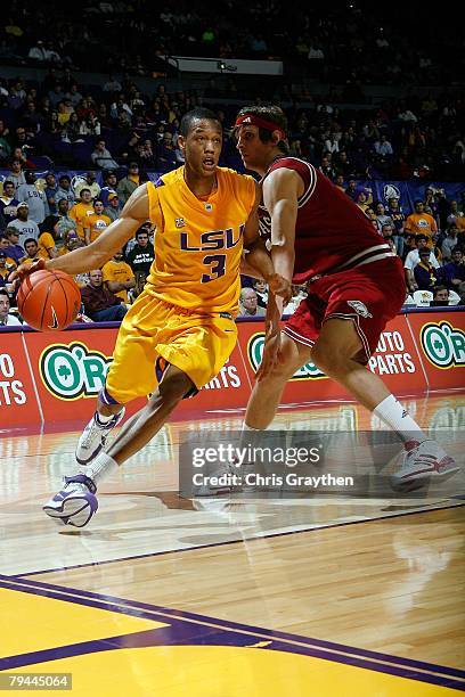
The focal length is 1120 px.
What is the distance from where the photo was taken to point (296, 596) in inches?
159

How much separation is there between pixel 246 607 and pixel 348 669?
759 mm

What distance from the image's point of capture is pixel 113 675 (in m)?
3.15

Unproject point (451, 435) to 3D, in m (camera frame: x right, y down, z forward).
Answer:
(1.73, 0.69, 8.80)

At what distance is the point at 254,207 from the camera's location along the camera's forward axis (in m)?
6.02

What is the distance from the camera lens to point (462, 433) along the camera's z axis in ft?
29.4

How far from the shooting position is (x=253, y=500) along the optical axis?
242 inches

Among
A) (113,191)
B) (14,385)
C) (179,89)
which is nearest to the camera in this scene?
(14,385)

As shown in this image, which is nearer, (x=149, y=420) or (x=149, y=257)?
(x=149, y=420)

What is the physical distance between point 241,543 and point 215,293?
4.78ft

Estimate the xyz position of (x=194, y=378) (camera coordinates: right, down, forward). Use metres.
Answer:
(-0.19, 0.15, 5.57)

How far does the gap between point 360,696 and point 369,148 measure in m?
21.9

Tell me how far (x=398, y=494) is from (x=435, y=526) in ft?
2.90

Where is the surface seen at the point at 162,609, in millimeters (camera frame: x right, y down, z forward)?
(-242, 904, 3865)

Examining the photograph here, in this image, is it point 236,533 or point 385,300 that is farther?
point 385,300

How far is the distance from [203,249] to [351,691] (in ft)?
10.5

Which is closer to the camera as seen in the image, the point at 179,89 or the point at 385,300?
the point at 385,300

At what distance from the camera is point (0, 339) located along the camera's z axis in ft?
33.4

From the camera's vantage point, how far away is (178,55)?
25.9 metres

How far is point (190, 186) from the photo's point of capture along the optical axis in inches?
228

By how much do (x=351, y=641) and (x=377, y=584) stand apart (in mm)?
767

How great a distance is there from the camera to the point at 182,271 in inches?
230

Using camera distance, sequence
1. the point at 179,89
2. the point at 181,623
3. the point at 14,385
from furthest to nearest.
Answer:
1. the point at 179,89
2. the point at 14,385
3. the point at 181,623
